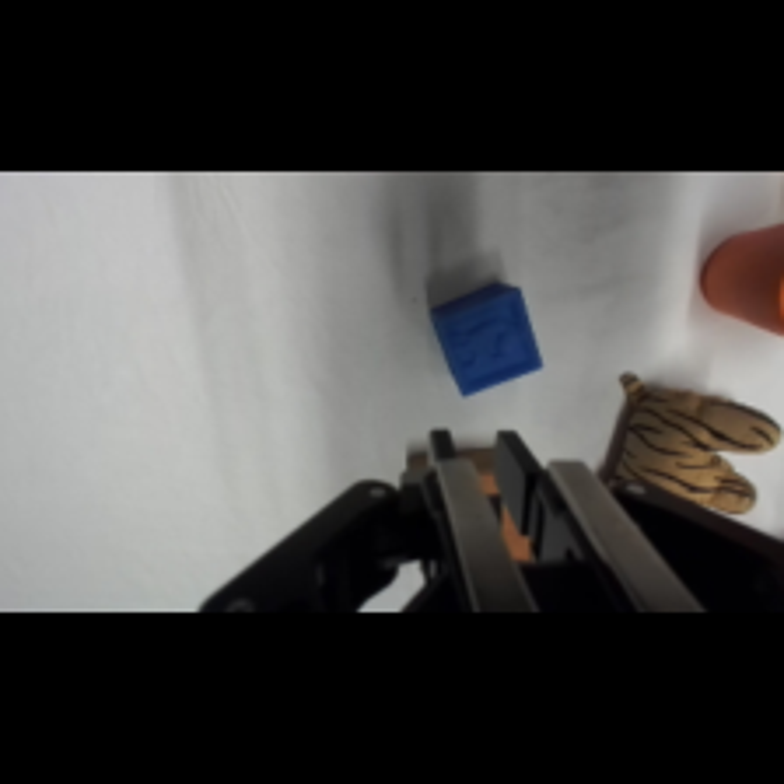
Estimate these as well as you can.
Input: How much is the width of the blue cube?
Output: 55 millimeters
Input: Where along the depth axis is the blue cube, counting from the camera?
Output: 264 millimeters
